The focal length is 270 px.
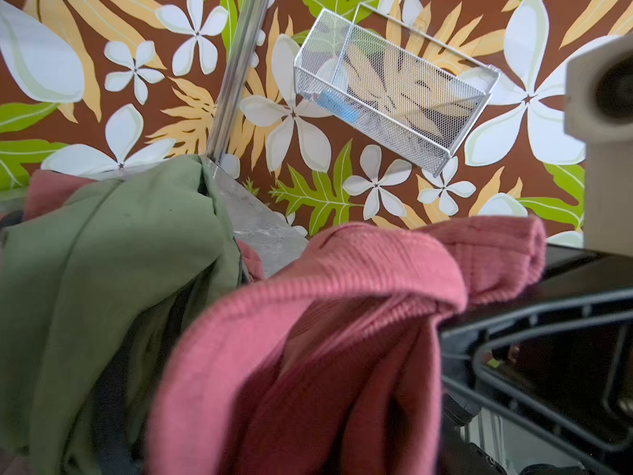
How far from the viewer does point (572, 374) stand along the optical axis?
0.09m

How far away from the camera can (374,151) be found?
0.53m

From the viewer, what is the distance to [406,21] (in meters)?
0.43

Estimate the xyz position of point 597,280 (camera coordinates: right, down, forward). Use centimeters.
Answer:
(8.7, 1.2, 8.0)

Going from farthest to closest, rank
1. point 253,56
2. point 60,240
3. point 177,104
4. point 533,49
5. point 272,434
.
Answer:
point 253,56 > point 177,104 > point 533,49 > point 60,240 > point 272,434

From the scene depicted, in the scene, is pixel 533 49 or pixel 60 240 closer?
pixel 60 240

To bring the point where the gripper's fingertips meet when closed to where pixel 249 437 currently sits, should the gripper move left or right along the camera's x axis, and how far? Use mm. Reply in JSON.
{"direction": "left", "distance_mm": 17}

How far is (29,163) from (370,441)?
553mm

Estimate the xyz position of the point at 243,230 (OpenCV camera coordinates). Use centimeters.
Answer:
(-14.3, -1.3, 53.2)

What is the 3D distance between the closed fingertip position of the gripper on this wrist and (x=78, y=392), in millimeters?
167

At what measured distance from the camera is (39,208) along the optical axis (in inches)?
12.28

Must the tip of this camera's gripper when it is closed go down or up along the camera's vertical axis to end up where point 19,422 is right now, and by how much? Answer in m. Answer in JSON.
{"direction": "down", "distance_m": 0.052}

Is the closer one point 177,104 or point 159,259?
point 159,259

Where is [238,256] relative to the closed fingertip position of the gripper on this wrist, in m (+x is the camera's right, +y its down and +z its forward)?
(-0.089, -0.030, 0.206)

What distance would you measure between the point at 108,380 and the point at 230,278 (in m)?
0.11

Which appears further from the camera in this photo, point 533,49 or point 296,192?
point 296,192

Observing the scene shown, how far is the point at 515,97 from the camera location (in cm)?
40.3

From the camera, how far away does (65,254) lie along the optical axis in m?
0.18

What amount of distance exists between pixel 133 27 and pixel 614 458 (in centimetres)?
59.2

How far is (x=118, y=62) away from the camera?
0.40 meters

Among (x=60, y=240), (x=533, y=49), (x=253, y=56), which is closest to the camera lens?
(x=60, y=240)

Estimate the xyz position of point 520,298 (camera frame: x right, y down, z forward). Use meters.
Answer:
(0.063, 0.018, 0.081)

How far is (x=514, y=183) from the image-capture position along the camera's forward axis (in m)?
0.44

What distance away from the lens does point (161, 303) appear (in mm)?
215

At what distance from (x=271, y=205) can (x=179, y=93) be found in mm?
299

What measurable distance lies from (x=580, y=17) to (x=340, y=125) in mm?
369

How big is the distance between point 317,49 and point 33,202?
42.3cm
